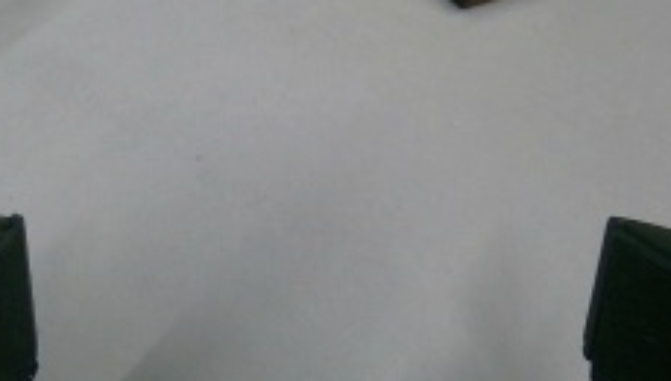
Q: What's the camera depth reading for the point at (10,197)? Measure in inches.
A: 5.3 inches
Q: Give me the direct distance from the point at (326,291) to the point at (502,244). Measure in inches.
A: 1.6 inches
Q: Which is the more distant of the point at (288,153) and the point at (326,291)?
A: the point at (288,153)
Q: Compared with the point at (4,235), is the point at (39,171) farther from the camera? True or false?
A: true
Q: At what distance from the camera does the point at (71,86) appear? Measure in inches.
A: 6.2 inches
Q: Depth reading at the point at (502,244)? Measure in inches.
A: 5.7 inches
